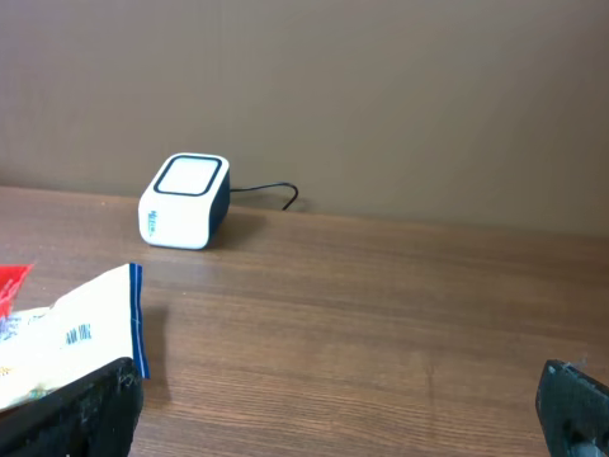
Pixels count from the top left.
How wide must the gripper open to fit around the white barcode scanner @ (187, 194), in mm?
~107 mm

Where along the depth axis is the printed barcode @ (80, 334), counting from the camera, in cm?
~30.2 cm

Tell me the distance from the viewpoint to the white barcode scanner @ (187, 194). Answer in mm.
~502 mm

